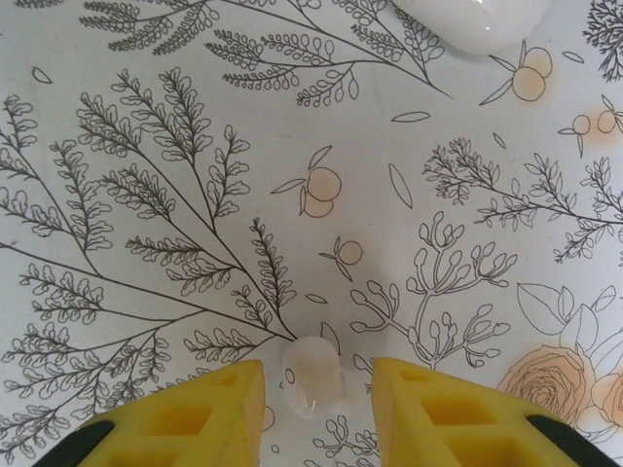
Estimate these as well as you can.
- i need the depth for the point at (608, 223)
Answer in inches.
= 4.8
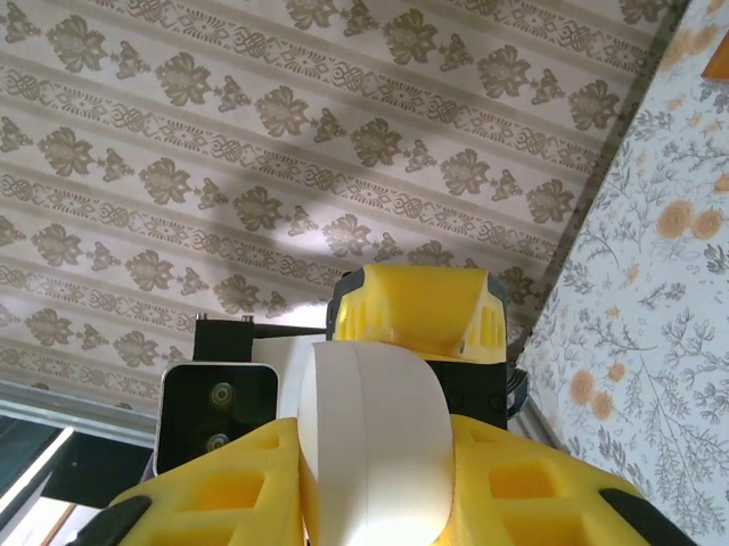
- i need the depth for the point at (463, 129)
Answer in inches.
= 24.5
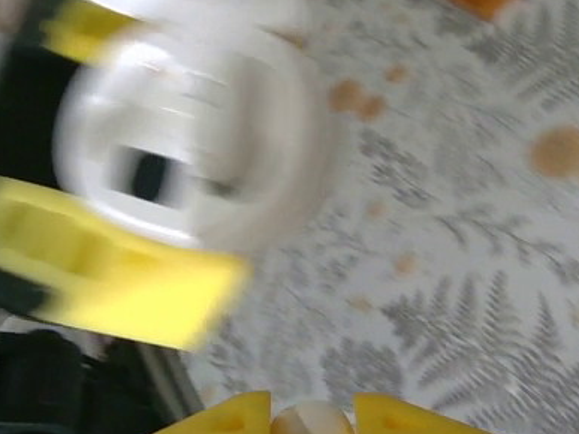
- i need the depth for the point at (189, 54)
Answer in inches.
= 4.2
